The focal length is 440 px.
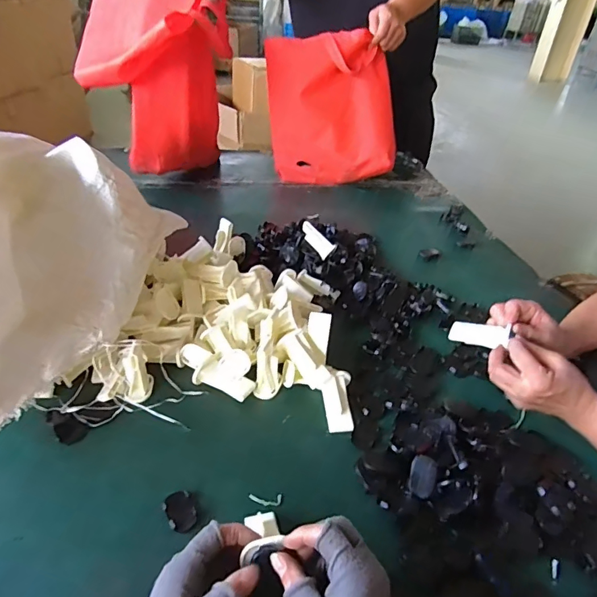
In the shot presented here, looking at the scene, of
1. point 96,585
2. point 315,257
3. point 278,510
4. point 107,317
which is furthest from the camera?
point 315,257

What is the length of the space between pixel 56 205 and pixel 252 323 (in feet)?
1.004

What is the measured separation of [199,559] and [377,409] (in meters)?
0.293

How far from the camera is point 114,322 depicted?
1.796 feet

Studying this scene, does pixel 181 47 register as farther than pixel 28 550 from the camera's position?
Yes

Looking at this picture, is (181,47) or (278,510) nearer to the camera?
(278,510)

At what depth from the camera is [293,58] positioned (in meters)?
1.054

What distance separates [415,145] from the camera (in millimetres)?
1509

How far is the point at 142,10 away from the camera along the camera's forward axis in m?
1.045

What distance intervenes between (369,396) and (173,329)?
0.299 m

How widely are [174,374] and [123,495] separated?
173 millimetres

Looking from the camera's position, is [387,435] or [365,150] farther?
[365,150]

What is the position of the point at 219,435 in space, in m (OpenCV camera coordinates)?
(-0.097, 0.167, 0.539)

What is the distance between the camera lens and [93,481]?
488 mm

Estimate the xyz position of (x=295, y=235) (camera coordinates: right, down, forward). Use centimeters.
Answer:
(-0.6, -12.4, 86.7)

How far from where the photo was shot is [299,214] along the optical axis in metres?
1.141

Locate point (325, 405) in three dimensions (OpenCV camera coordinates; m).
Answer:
(0.035, 0.138, 0.572)

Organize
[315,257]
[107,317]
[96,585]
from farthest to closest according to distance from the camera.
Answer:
[315,257]
[107,317]
[96,585]

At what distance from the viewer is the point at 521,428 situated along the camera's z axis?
0.567 metres

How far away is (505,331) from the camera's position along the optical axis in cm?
58.5

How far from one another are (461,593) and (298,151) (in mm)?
1017

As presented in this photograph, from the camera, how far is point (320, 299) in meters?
0.756

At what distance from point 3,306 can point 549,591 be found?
23.51 inches
